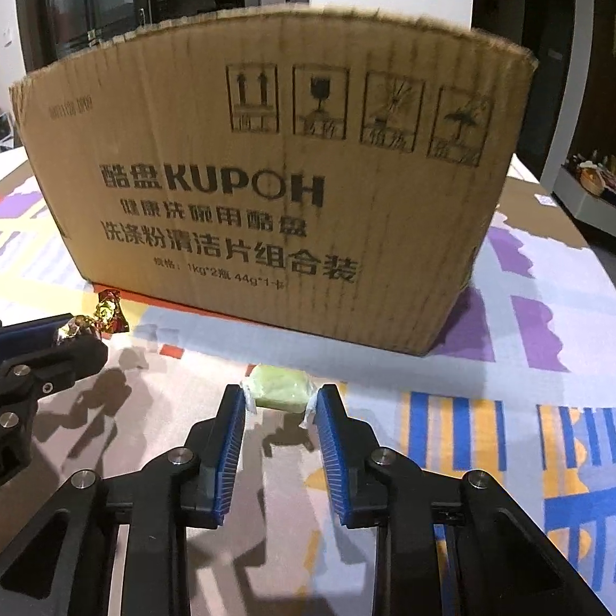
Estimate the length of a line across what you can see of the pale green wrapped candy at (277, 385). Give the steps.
Physical size ~ 1.7 cm
Opposite edges: (276, 410), (279, 367)
Size in pixels = sqrt((279 - 276)**2 + (410 - 367)**2) = 43 px
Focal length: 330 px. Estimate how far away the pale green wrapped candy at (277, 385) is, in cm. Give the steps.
Distance from the camera = focal length * physical size / size in pixels = 330 * 1.7 / 43 = 13.0 cm
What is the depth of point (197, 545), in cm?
10.4
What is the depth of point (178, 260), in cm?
15.8
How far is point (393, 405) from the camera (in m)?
0.146
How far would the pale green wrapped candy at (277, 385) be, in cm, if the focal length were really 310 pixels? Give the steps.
Distance from the camera = focal length * physical size / size in pixels = 310 * 1.7 / 43 = 12.3 cm
